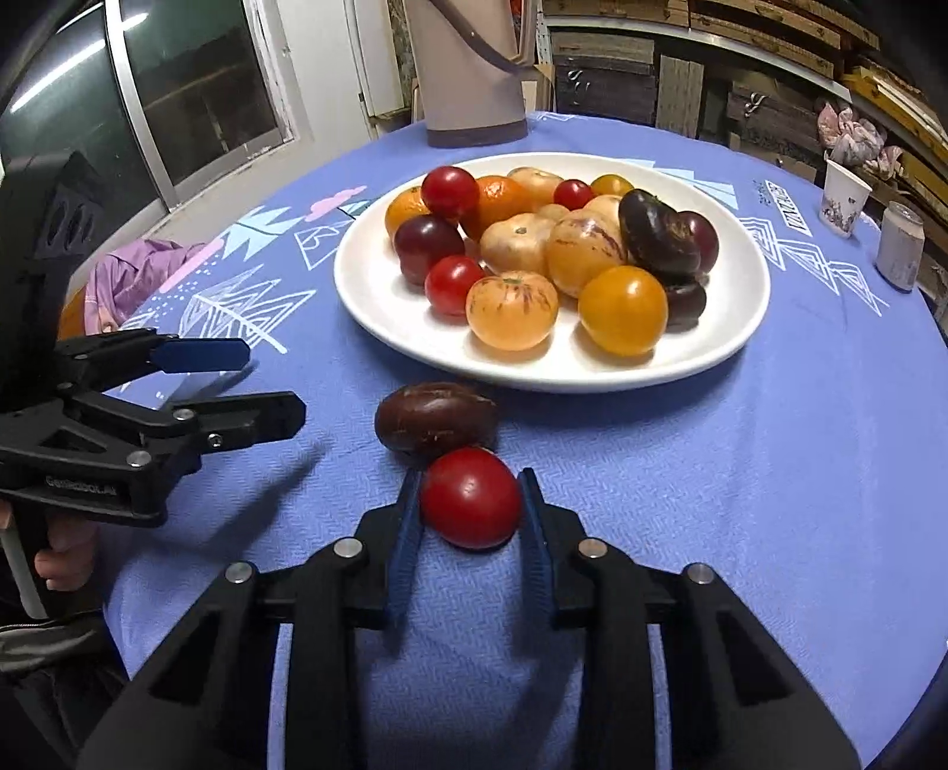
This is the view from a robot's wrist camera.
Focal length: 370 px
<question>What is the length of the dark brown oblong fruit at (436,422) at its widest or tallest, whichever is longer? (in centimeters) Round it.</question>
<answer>Probably 4 cm.</answer>
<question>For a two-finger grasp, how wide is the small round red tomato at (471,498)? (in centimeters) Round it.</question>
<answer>About 3 cm across.</answer>
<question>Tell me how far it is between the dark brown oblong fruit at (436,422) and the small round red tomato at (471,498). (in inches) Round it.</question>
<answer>1 in</answer>
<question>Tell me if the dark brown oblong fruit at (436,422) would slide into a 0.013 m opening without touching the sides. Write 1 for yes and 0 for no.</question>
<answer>0</answer>
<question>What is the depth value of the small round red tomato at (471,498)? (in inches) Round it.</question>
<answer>The camera is 4 in from the small round red tomato at (471,498).</answer>
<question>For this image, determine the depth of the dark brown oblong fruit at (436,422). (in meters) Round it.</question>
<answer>0.11 m or so.</answer>
